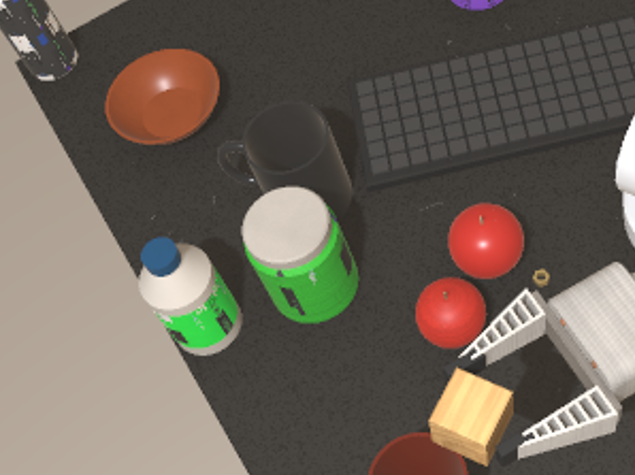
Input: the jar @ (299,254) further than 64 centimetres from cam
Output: yes
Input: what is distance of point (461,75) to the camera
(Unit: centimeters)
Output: about 117.9 centimetres
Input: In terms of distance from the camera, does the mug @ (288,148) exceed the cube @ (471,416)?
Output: yes
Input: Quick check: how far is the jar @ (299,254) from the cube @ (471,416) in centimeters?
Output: about 31.3 centimetres
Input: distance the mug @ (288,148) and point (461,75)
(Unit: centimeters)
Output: about 18.4 centimetres
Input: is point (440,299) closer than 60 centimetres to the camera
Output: no
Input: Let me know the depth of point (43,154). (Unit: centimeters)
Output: about 228.0 centimetres
